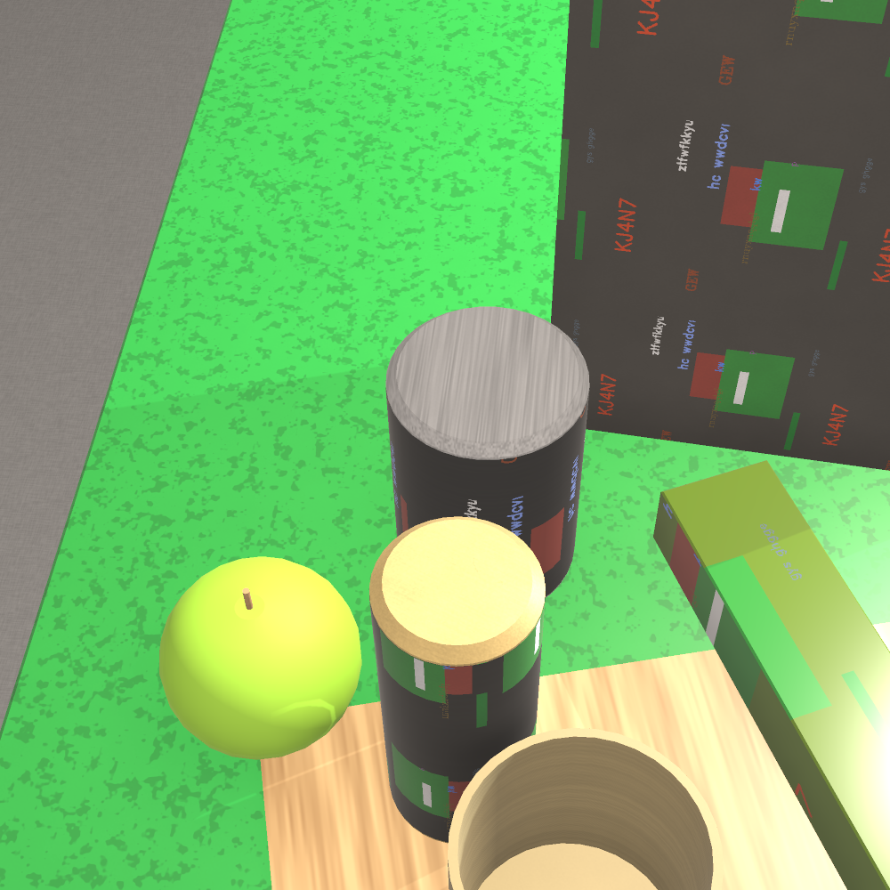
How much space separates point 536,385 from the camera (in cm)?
49.8

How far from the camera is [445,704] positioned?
1.380ft

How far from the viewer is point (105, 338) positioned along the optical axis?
1.684 metres

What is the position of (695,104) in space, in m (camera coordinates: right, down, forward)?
(0.087, -0.118, 0.483)

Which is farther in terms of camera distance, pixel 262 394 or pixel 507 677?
pixel 262 394

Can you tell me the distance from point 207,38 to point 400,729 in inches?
70.81

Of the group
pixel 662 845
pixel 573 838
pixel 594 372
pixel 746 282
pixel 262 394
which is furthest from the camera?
pixel 262 394

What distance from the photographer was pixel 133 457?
2.042ft

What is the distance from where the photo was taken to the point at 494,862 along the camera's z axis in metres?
0.488

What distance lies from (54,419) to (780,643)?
1.234 m

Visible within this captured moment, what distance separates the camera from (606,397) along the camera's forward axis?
1.994 feet

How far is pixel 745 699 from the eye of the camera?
0.535 meters

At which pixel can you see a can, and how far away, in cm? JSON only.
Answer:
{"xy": [454, 658], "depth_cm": 40.2}

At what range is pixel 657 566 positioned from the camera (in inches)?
22.84

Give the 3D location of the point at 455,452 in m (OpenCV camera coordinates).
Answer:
(0.004, 0.003, 0.484)

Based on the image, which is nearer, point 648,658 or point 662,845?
point 662,845

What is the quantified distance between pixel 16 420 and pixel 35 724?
44.29 inches
